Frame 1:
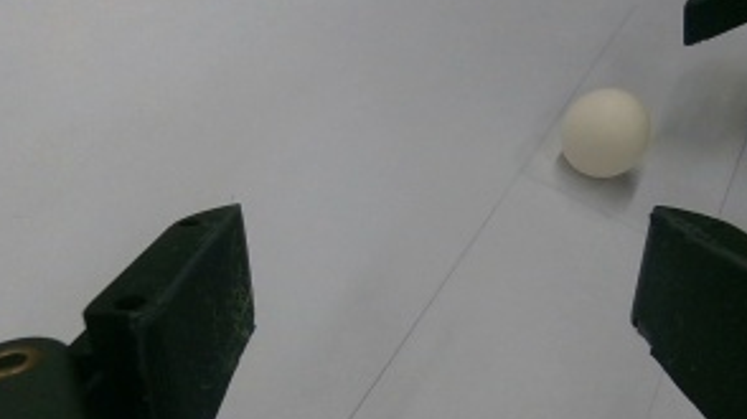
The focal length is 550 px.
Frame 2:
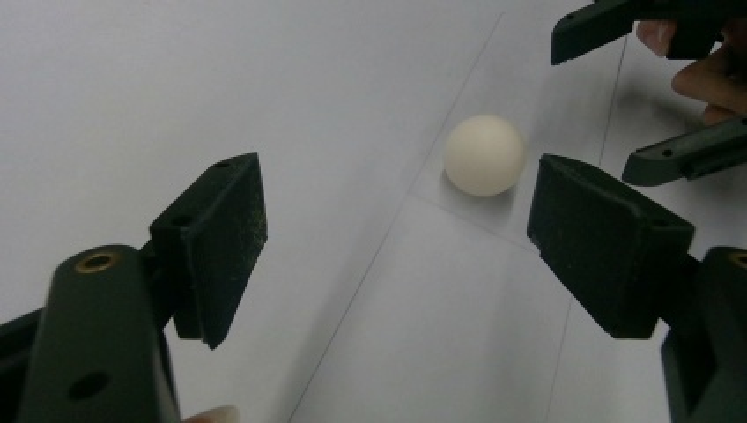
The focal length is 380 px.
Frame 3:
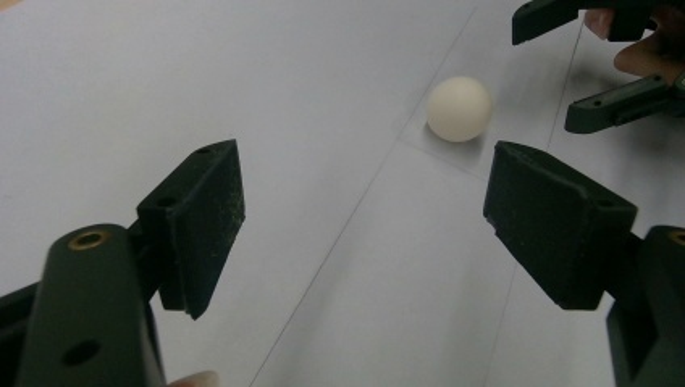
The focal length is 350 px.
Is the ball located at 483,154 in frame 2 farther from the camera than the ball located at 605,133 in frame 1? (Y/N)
N.

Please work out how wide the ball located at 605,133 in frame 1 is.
3.8 cm.

